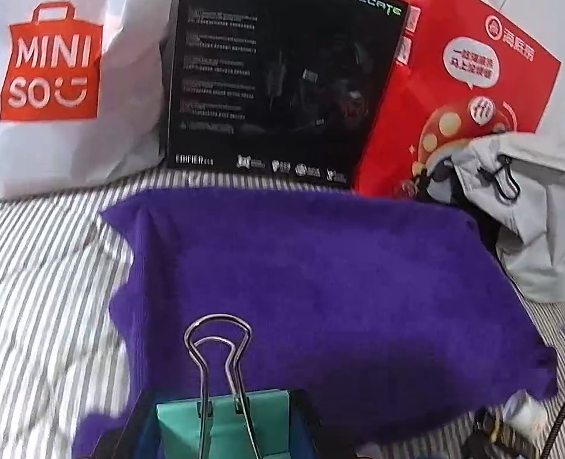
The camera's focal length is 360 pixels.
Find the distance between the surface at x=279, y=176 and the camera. ~401mm
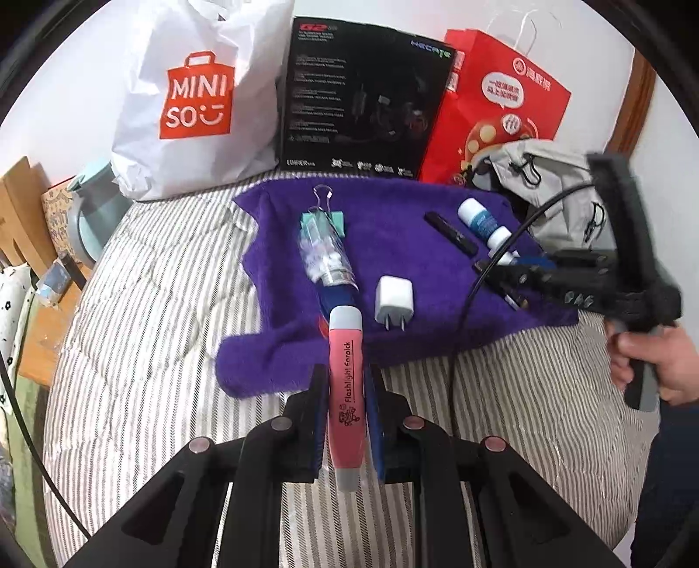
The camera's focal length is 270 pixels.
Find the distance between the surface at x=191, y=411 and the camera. ~157mm
